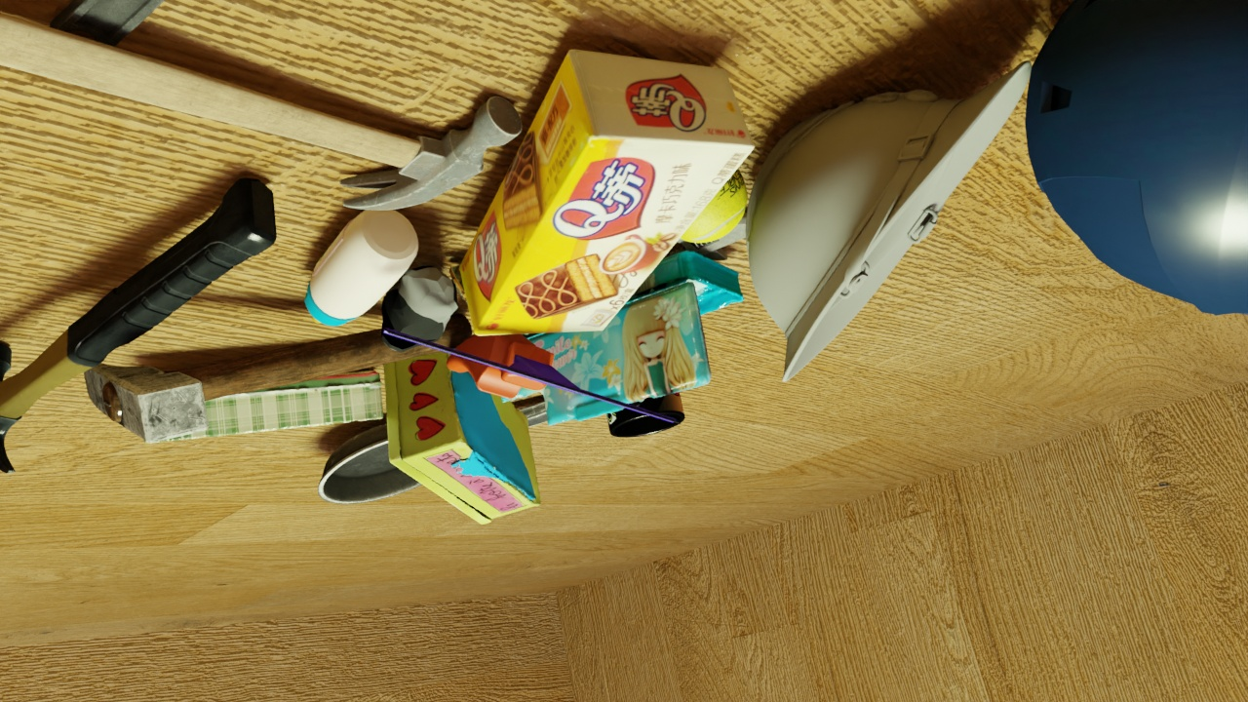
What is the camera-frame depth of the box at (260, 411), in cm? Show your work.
Edge pixels: (163, 440), (384, 414)
True size parallel to the image plane: about 20.8 cm
Size in pixels = sqrt((384 - 163)^2 + (440 - 414)^2) = 223 px
Focal length: about 890 px
Depth = focal length * true size / size in pixels = 890 * 20.8 / 223 = 83.0 cm
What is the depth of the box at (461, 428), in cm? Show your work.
Edge pixels: (385, 383), (538, 493)
True size parallel to the image plane: about 19.9 cm
Size in pixels = sqrt((538 - 385)^2 + (493 - 383)^2) = 188 px
Depth = focal length * true size / size in pixels = 890 * 19.9 / 188 = 94.2 cm
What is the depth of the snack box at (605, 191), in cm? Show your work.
Edge pixels: (679, 63), (542, 332)
True size parallel to the image plane: about 20.1 cm
Size in pixels = sqrt((679 - 542)^2 + (332 - 63)^2) = 302 px
Depth = focal length * true size / size in pixels = 890 * 20.1 / 302 = 59.2 cm
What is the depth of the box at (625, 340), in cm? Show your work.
Edge pixels: (528, 339), (739, 278)
True size parallel to the image plane: about 19.9 cm
Size in pixels = sqrt((739 - 528)^2 + (339 - 278)^2) = 220 px
Depth = focal length * true size / size in pixels = 890 * 19.9 / 220 = 80.5 cm
